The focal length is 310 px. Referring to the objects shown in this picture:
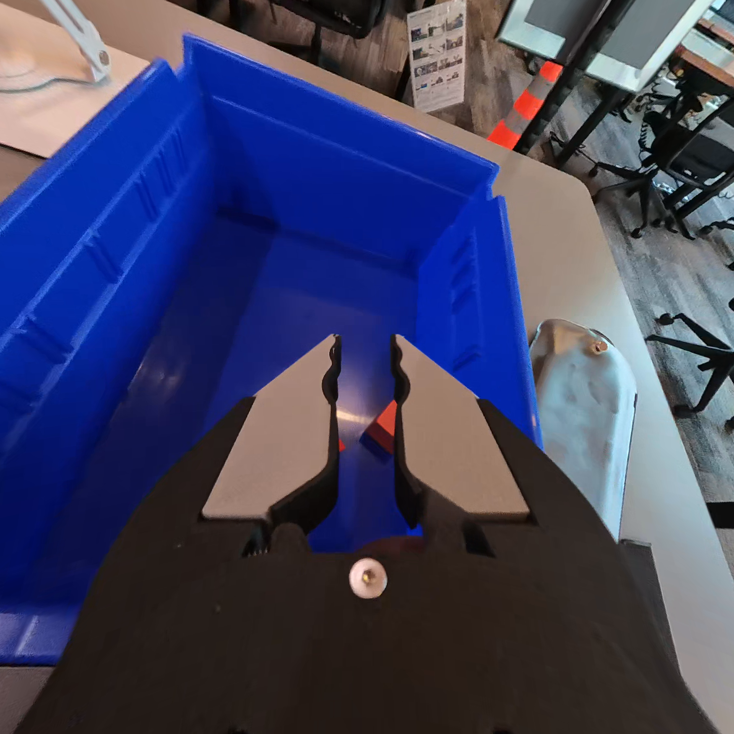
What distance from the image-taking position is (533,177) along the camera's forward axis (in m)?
0.454

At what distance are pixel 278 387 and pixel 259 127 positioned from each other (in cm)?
21.2

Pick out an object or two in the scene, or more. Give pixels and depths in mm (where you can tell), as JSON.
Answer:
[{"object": "red cube", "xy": [387, 423]}, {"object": "blue box", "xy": [119, 246], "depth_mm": 157}, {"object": "blue cube", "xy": [373, 447], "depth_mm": 211}]

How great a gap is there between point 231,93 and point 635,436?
426 millimetres

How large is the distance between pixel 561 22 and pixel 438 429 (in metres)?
0.609

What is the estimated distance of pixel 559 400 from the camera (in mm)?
267

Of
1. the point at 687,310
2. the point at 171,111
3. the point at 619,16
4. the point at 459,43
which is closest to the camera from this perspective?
the point at 171,111

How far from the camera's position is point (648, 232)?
228.3cm

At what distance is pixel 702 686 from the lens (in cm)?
20.8

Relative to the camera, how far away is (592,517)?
6.3 cm

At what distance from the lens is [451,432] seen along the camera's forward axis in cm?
8.3

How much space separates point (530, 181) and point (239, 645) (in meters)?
0.566

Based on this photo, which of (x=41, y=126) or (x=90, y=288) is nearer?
(x=90, y=288)

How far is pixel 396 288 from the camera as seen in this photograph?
28.0 cm

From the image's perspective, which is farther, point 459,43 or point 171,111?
point 459,43

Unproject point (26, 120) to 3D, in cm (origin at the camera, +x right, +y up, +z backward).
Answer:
(-26.3, 19.0, -23.8)

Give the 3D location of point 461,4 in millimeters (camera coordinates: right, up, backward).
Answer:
(458, 1750, -1485)

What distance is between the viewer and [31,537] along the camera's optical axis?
0.450 ft
